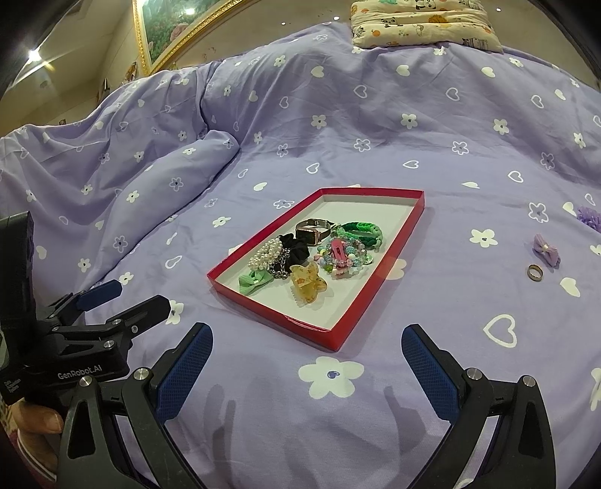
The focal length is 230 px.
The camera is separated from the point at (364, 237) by 289 millimetres.
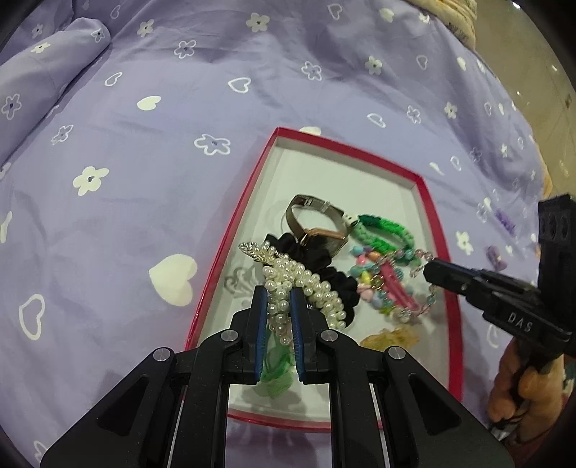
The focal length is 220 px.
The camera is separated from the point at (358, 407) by 45 millimetres.
